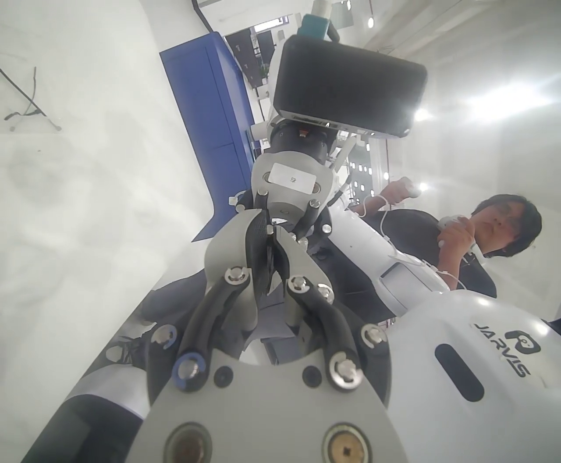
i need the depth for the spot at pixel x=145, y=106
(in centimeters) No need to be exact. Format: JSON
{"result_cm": 43}
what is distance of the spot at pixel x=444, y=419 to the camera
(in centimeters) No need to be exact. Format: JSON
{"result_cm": 20}
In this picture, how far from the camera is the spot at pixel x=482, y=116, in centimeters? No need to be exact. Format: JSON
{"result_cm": 341}
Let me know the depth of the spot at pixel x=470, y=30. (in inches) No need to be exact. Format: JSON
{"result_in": 125}
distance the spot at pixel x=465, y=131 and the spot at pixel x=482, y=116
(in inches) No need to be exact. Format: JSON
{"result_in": 16}
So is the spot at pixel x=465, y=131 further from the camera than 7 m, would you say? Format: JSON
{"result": false}
